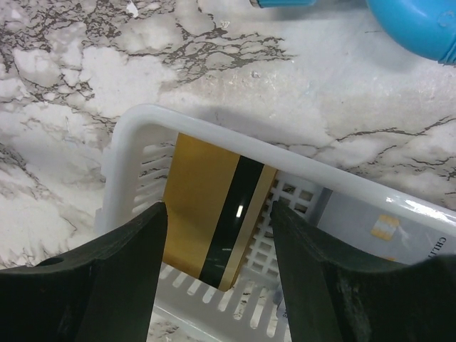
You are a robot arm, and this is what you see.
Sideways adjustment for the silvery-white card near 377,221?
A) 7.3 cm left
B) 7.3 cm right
B) 7.3 cm right
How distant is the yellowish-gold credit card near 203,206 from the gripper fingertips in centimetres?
0.9 cm
